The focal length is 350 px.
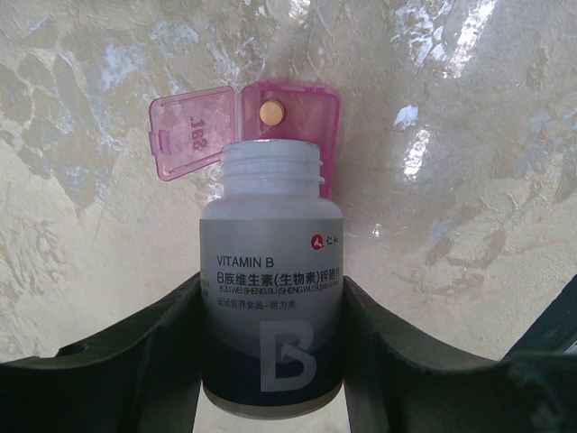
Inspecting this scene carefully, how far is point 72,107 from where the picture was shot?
6.82 inches

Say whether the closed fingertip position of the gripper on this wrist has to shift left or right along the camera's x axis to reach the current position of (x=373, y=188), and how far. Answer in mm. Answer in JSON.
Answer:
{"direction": "right", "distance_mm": 46}

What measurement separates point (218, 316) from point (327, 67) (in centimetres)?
10.7

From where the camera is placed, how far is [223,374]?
85 millimetres

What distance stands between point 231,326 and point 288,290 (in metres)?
0.019

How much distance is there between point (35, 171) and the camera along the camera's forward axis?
7.80 inches

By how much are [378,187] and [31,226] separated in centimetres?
21.6

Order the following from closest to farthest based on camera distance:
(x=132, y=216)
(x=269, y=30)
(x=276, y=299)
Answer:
(x=276, y=299) → (x=269, y=30) → (x=132, y=216)

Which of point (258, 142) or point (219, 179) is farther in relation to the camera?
point (219, 179)

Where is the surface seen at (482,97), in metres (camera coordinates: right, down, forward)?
(0.076, -0.049, 0.140)

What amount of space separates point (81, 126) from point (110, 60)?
0.134 ft

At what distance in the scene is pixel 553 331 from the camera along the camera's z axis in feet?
0.632

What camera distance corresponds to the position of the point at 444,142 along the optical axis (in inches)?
5.95

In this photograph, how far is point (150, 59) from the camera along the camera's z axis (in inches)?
6.09

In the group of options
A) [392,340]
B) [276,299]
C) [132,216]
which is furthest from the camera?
[132,216]

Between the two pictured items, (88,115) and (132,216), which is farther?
(132,216)

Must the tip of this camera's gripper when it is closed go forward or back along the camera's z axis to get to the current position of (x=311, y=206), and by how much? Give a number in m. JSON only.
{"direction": "back", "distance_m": 0.040}

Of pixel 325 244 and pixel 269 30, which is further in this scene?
pixel 269 30

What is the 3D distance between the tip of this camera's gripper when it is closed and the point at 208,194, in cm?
6.5

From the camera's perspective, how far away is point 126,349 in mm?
68

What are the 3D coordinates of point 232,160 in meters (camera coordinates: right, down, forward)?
(-0.020, -0.019, 0.111)

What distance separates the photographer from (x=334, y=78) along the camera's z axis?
0.479 feet

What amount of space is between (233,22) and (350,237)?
4.45 inches

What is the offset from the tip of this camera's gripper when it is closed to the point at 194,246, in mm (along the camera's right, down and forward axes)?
(-50, -8, 58)

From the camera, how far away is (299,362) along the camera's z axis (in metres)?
0.104

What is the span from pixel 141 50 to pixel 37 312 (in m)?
0.227

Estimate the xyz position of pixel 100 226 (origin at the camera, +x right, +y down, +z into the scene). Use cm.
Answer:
(-11.7, 0.5, 21.1)
